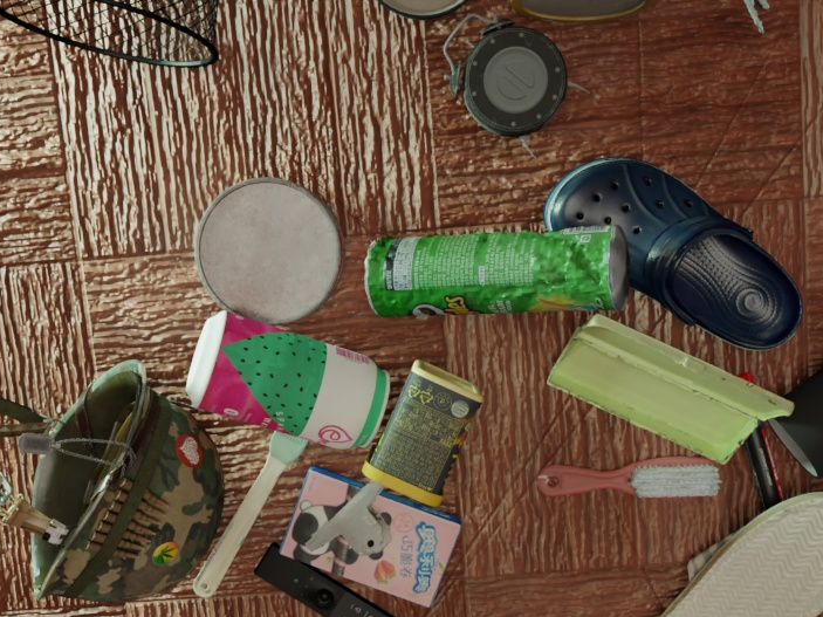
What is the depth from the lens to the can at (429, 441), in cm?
95.0
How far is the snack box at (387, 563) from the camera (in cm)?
101.6
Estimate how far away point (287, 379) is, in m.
0.908
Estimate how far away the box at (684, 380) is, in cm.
94.9
